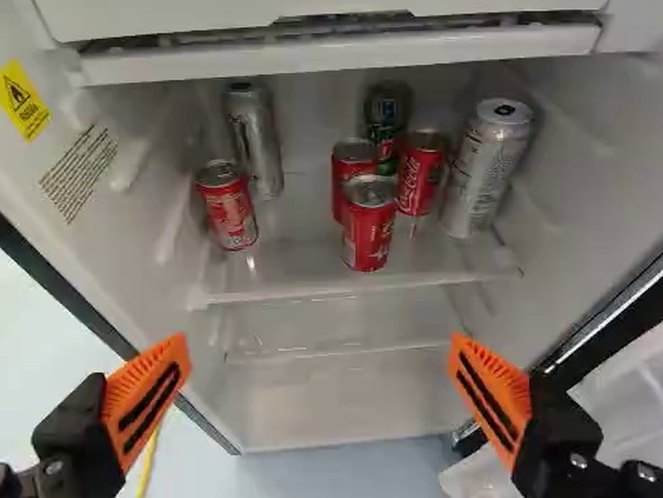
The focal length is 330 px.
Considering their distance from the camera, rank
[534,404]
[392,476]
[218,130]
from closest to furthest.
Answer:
[534,404] → [218,130] → [392,476]

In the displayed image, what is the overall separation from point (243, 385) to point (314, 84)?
523 mm

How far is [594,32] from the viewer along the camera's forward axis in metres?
0.226

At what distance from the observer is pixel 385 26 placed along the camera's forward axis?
0.217 metres

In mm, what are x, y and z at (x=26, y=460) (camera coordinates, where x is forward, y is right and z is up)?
(573, -584, -404)

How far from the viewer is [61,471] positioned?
9.2 centimetres

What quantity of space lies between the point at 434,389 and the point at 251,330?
1.280 ft

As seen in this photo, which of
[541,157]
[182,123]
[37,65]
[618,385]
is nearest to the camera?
[37,65]

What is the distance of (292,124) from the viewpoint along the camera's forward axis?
0.520 m

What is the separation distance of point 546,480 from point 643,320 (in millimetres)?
250

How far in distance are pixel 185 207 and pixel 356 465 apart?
53.3 cm

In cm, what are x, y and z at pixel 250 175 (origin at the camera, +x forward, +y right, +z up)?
(46.1, -11.4, 10.0)

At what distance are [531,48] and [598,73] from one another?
96 mm

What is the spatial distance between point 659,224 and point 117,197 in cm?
40.6

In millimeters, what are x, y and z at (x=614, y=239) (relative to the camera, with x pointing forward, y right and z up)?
(280, 234, 7)

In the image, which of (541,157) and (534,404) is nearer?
(534,404)

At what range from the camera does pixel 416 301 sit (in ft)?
1.935

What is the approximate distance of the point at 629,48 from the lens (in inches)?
9.24

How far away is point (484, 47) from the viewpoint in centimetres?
22.8

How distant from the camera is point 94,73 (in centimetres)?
21.1

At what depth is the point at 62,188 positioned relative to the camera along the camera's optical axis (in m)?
0.198

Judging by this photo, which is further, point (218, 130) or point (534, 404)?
point (218, 130)

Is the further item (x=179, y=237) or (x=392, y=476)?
(x=392, y=476)
